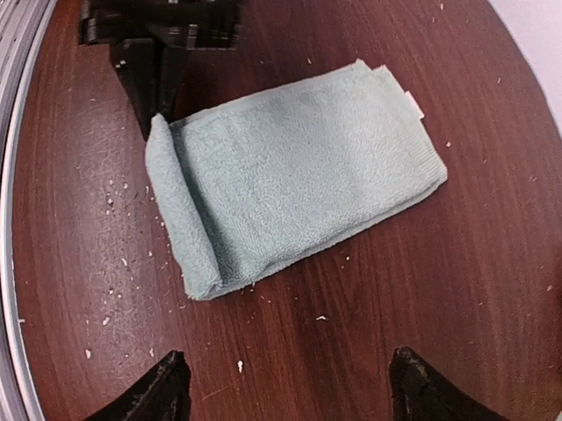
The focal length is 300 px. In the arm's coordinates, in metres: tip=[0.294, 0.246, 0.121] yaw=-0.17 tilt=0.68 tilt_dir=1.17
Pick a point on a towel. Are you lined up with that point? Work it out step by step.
Towel: at (268, 177)
Spot straight below the gripper: (260, 324)
Offset right in the image ≈ 0.003 m
Offset up in the image ≈ 0.102 m
Image right, in the arm's axes = (cos(yaw), sin(yaw)) = (cos(-0.17), sin(-0.17)) = (0.986, -0.169)
Image up, in the arm's axes = (-sin(yaw), cos(yaw)) = (0.169, 0.986)
Move = offset right * image right + offset up * image up = 0.003 * (0.986, -0.169) + 0.102 * (0.169, 0.986) = (0.020, 0.100) m
New position = tip + move = (0.294, 0.246) + (0.020, 0.100) = (0.314, 0.346) m
Distance to move = sqrt(0.020^2 + 0.100^2) = 0.102 m
Lined up (within 0.02 m)? 0.102 >= 0.02, so no
